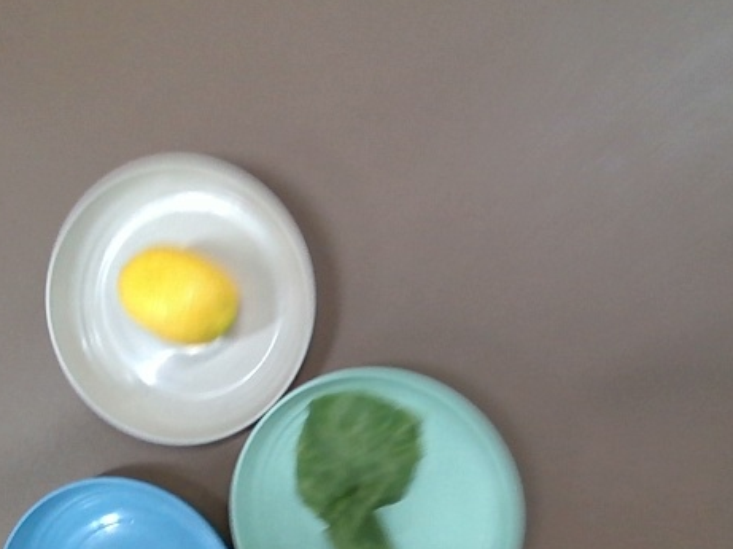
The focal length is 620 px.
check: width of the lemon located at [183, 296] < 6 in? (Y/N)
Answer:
Y.
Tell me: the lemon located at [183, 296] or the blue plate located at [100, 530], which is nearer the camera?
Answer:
The lemon.
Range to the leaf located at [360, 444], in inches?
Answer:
16.4 in.
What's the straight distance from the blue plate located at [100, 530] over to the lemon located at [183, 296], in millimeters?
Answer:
203 mm.
